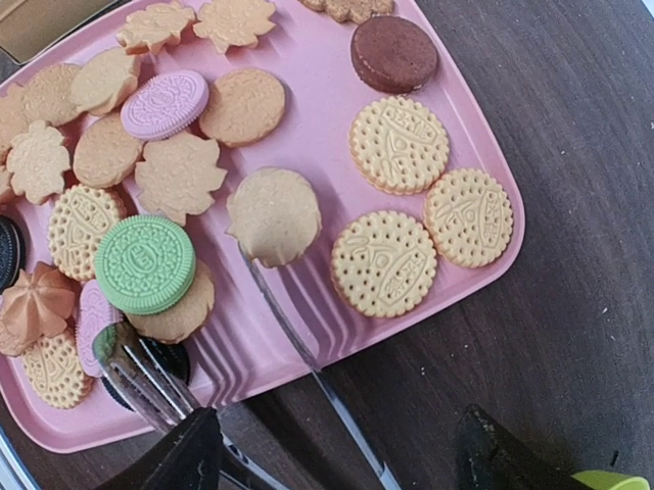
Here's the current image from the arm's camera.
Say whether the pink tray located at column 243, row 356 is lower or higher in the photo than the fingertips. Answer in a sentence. The pink tray located at column 243, row 356 is higher in the photo.
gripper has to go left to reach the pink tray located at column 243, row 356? Yes
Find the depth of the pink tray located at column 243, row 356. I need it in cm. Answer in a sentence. The estimated depth of the pink tray located at column 243, row 356 from the camera is 14.8 centimeters.
